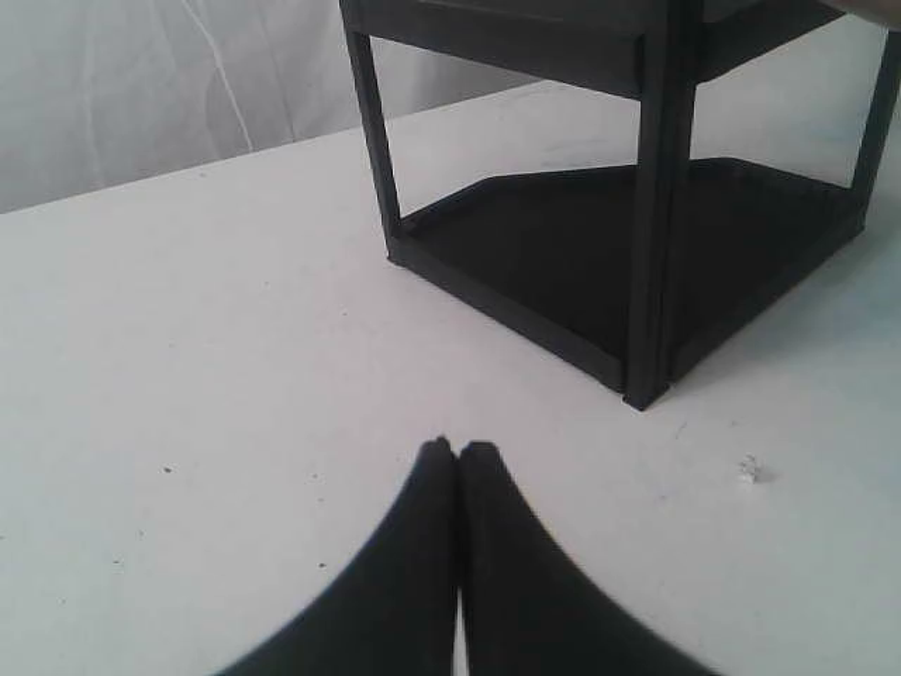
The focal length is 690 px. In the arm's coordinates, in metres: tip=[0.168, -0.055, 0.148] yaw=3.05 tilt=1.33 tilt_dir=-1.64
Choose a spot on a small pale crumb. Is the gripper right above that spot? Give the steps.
Small pale crumb: pixel (749, 472)
Going straight down, the gripper lands: below the image
Error right in the image ≈ 0.116 m
Error up in the image ≈ 0.125 m
Image right, in the arm's axes = (cos(yaw), sin(yaw)) = (cos(3.05), sin(3.05)) = (-0.996, 0.091)
Image up, in the arm's axes = (-sin(yaw), cos(yaw)) = (-0.091, -0.996)
Move = error right × image right + error up × image up = 0.116 × (-0.996, 0.091) + 0.125 × (-0.091, -0.996) = (-0.127, -0.114) m
Goal = tip + move = (0.168, -0.055) + (-0.127, -0.114) = (0.041, -0.169) m
Length of the move = √((-0.127)² + (-0.114)²) = 0.171 m
Lined up (within 0.02 m)? 0.171 ≥ 0.02, so no
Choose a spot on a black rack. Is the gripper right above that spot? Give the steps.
Black rack: pixel (648, 280)
Going straight down, the gripper lands: below the image
Error right in the image ≈ 0.078 m
Error up in the image ≈ 0.169 m
Image right, in the arm's axes = (cos(yaw), sin(yaw)) = (cos(3.05), sin(3.05)) = (-0.996, 0.091)
Image up, in the arm's axes = (-sin(yaw), cos(yaw)) = (-0.091, -0.996)
Move = error right × image right + error up × image up = 0.078 × (-0.996, 0.091) + 0.169 × (-0.091, -0.996) = (-0.093, -0.161) m
Goal = tip + move = (0.168, -0.055) + (-0.093, -0.161) = (0.075, -0.216) m
Length of the move = √((-0.093)² + (-0.161)²) = 0.186 m
Lined up (within 0.02 m)? 0.186 ≥ 0.02, so no
